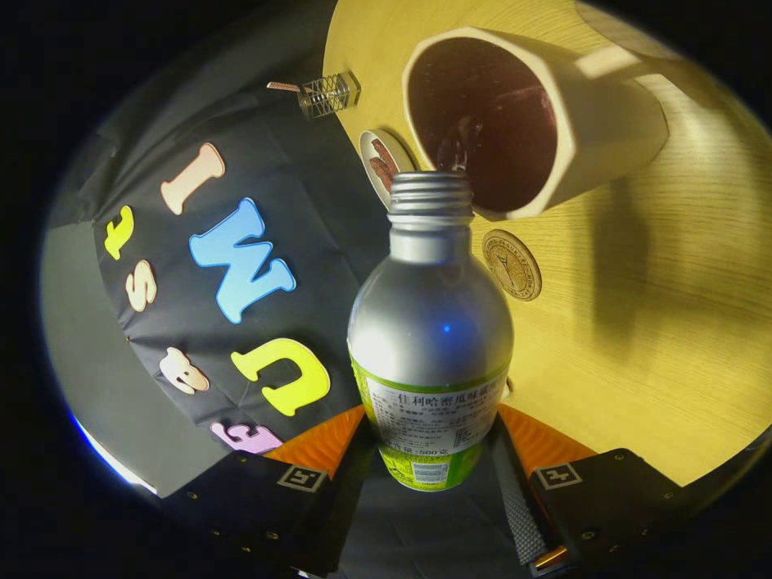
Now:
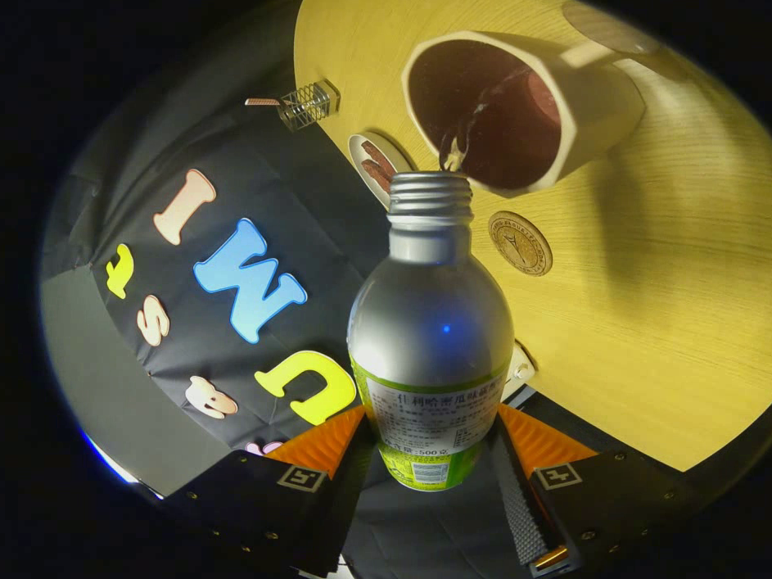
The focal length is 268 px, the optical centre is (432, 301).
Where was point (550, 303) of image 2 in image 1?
[532, 328]
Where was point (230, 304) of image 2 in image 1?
[219, 281]
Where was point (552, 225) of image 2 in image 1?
[546, 251]
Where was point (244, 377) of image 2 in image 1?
[220, 355]
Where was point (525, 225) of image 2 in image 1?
[518, 247]
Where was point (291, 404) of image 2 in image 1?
[263, 389]
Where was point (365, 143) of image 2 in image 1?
[375, 141]
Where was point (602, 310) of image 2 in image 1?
[583, 344]
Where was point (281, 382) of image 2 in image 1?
[256, 366]
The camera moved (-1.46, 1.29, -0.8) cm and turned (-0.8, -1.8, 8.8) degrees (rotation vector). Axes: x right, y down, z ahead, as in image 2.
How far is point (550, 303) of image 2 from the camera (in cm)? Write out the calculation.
In image 1: (532, 328)
Lens distortion: too large to triangulate
Depth ≈ 36.8 cm
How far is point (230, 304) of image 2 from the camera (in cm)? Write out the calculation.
In image 1: (219, 281)
Lens distortion: too large to triangulate
Depth ≈ 66.3 cm
